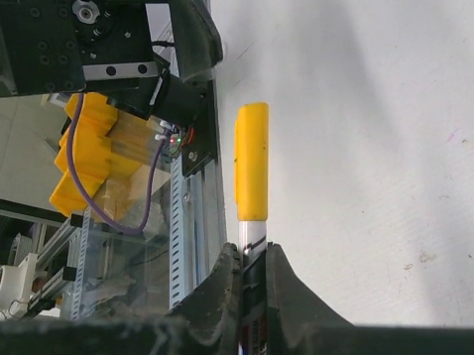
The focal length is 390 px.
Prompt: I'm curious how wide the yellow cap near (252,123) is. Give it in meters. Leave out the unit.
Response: 0.012

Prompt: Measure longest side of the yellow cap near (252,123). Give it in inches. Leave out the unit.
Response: 1.7

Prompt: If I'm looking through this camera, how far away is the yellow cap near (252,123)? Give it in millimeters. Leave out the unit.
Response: 137

